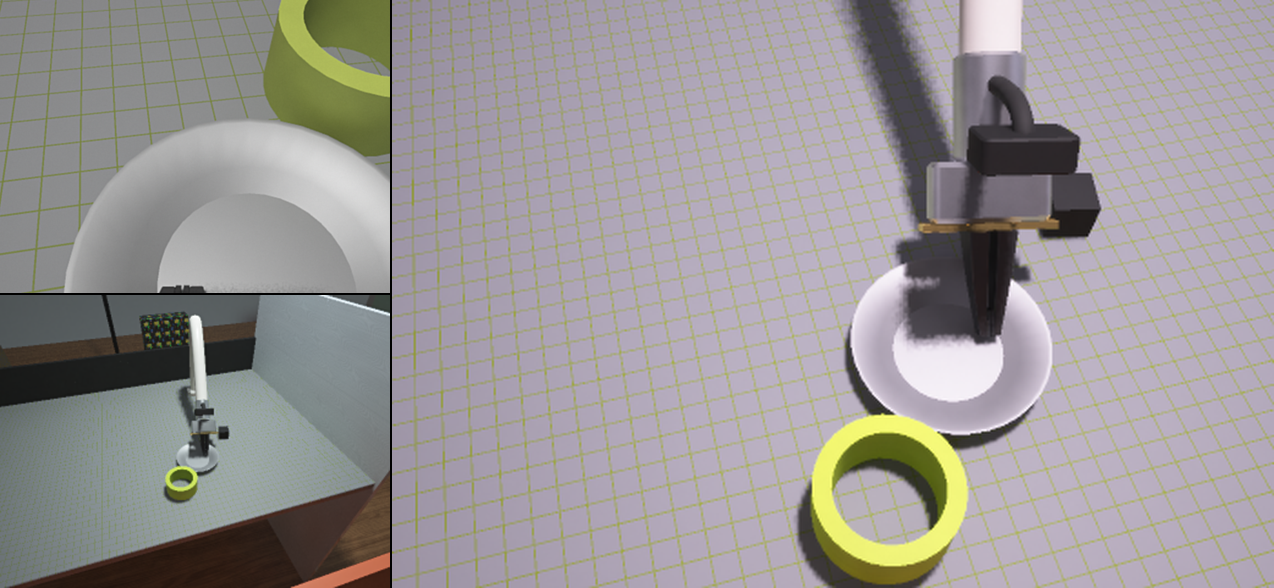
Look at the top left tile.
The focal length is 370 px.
Need to know if the surface at (119, 99) is further from the camera than the surface at (162, 256). (yes/no)
Yes.

Answer this for the image: the surface at (6, 81) closer to the camera than the plate at (262, 245)? (yes/no)
No.

What distance separates the surface at (216, 3) from the camera? Tell me briefly.
27.4 centimeters.

Would you say the surface at (43, 3) is behind the surface at (282, 66), depth-wise, from the camera's view? (yes/no)
Yes.

At what distance from the camera does the surface at (212, 76) appear? Tell me briefly.
Close to 23.2 centimeters.

